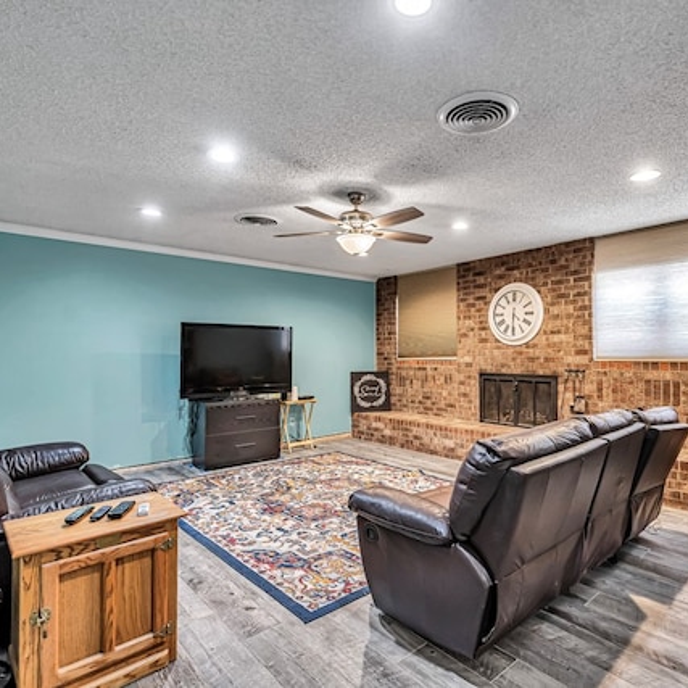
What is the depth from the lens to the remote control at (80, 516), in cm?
186.7
